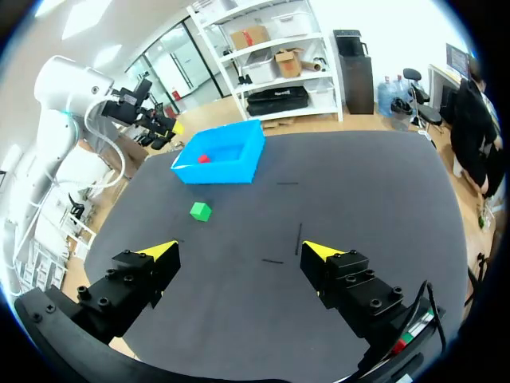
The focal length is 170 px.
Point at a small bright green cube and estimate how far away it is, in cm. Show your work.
Pixel: (201, 211)
Edges: (192, 207), (210, 216)
Apparent span = sqrt((210 - 192)^2 + (216 - 207)^2) = 20 px
Real span: about 4.4 cm
Depth = focal length * real span / apparent span = 170 * 4.4 / 20 = 37.4 cm
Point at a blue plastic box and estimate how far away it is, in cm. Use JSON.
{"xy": [234, 145], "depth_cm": 50.6}
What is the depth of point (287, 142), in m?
0.436
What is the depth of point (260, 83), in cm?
146.8
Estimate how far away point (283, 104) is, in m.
1.662
